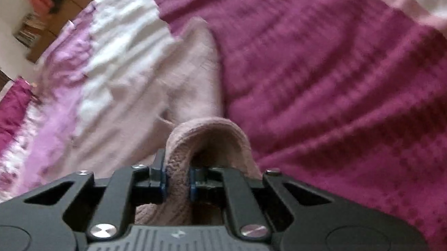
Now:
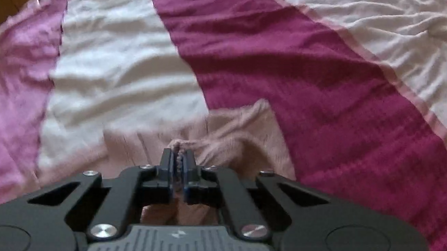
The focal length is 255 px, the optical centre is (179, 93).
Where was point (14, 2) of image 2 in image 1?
[53, 32]
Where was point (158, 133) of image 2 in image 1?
[140, 72]
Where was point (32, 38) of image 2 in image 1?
[70, 52]
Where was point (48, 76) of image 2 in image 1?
[83, 73]
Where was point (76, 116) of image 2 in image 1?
[99, 89]
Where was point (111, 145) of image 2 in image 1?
[113, 93]
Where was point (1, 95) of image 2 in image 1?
[53, 105]
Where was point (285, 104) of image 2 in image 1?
[218, 16]
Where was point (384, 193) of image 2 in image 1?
[293, 46]
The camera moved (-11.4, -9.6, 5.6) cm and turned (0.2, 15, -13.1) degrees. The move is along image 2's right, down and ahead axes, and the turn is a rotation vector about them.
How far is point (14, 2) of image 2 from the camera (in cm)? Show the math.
Same point in image 1: (53, 32)
Lens distortion: too large to triangulate
Estimated depth ≈ 187.6 cm
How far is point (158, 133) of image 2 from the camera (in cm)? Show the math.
Same point in image 1: (140, 72)
Lens distortion: small
With the camera's turn undone = (140, 72) rotated by (-0.2, -15, 13.1) degrees = (74, 54)
Disparity in x = 74 - 158 = -84 px
Pixels from centre = 74 - 179 = -105 px
Depth = (focal length · move right - pixels from centre · move ahead) / disparity = (255 · (-11.4) - (-105) · 5.6) / (-84) = (-2907 - (-588)) / (-84) = -2319 / (-84) = 27.6 cm
